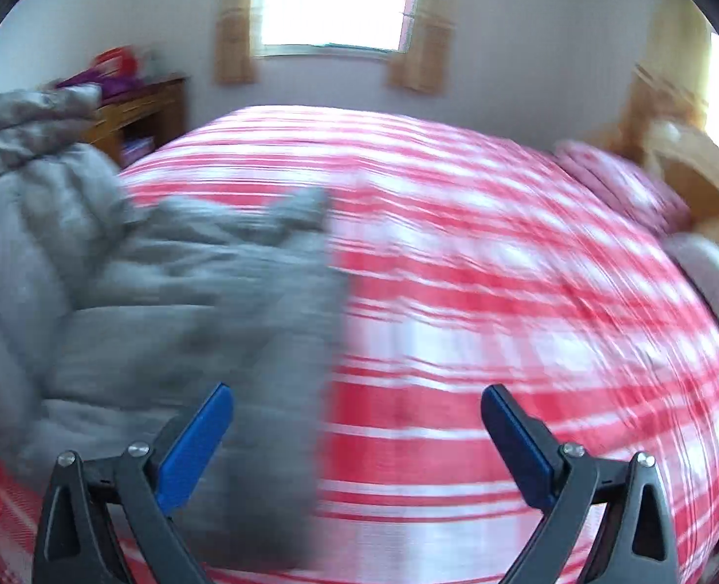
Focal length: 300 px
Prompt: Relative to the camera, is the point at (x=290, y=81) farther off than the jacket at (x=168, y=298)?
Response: Yes

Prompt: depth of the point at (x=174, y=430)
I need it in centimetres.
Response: 7.2cm

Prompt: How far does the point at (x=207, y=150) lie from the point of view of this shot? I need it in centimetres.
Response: 57.9cm

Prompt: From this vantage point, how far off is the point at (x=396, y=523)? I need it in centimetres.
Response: 13.2cm

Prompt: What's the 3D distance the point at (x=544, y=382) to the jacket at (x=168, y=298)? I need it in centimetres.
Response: 32.1cm

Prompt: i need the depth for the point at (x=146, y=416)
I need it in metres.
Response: 0.145m

